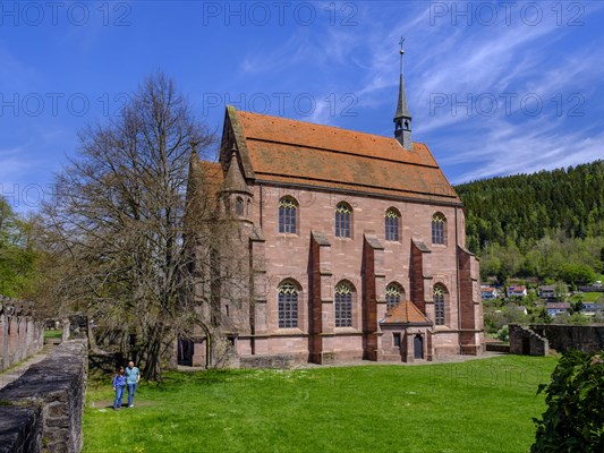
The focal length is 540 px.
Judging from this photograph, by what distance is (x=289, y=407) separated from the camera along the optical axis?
19.0 m

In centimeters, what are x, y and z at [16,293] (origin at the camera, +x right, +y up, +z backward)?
(-2470, -584, -4749)

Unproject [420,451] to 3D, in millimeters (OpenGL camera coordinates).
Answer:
(2983, -5638, -13531)

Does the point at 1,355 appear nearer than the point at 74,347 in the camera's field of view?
No

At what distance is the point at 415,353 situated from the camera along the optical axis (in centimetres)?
3594

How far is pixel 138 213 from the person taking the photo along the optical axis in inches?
988

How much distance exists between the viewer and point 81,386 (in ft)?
44.0

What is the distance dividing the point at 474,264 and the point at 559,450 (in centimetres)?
3698

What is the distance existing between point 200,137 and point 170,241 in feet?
17.9

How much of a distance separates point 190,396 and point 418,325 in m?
19.4

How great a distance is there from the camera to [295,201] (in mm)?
35550

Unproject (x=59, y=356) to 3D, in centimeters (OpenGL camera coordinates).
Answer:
(-586, -314, -1326)

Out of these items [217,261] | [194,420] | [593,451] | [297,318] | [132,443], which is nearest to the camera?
[593,451]

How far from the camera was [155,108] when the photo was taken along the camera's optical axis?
26.6 meters

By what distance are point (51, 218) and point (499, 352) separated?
3322 cm

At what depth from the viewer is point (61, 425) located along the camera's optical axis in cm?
789

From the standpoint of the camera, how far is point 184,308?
23634mm

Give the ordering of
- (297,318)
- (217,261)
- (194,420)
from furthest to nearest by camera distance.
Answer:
(297,318) > (217,261) > (194,420)

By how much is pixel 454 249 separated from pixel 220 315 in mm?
23105

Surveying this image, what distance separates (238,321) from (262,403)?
11.1m

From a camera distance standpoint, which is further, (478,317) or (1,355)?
(478,317)

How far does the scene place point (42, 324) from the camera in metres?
35.1

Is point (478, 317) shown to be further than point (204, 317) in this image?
Yes
